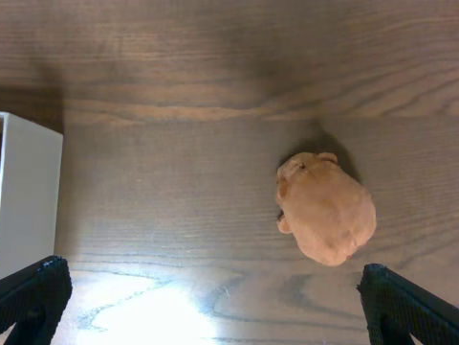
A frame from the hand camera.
Prompt: Still short of the box located at (31, 143) after the jaws advance 100 mm straight ahead?
Response: Yes.

Prompt: How far do the arm's fingertips sit from the brown plush toy located at (324, 201)?
Response: 214 mm away.

Prompt: Compared with the jaws, is the box located at (31, 143) on the left or the right?
Response: Hmm, left.

